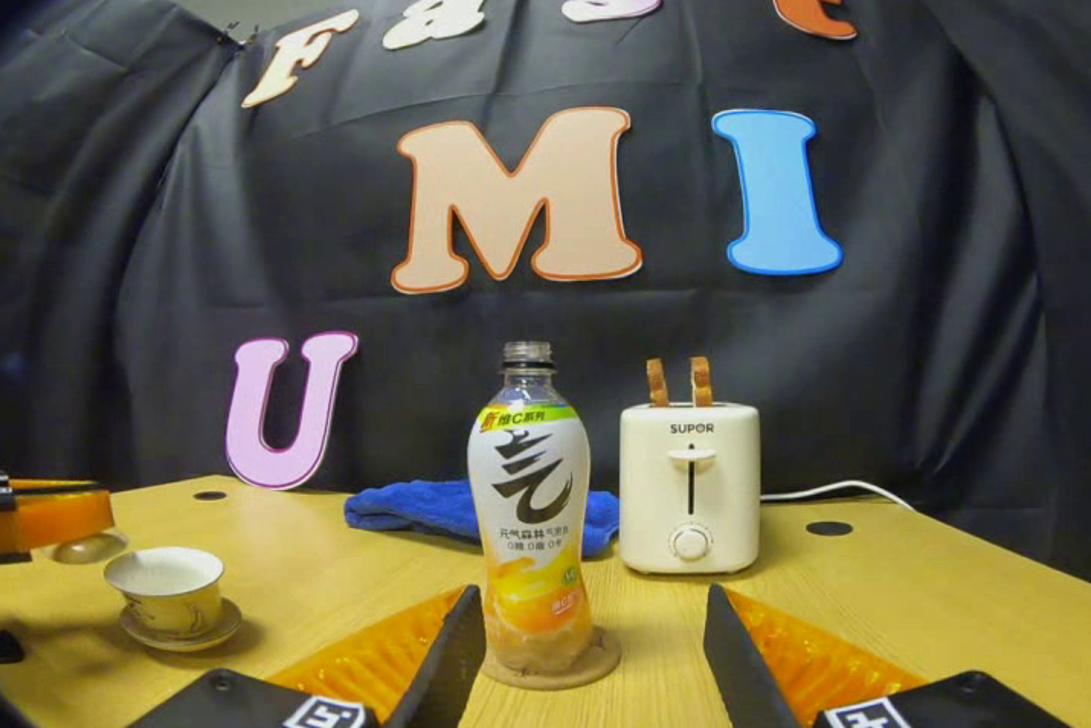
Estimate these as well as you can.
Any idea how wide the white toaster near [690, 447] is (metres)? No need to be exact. 0.12m
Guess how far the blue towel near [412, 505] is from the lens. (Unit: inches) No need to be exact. 21in
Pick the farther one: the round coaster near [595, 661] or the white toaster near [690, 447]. the white toaster
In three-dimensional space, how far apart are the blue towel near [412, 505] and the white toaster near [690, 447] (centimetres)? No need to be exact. 34cm
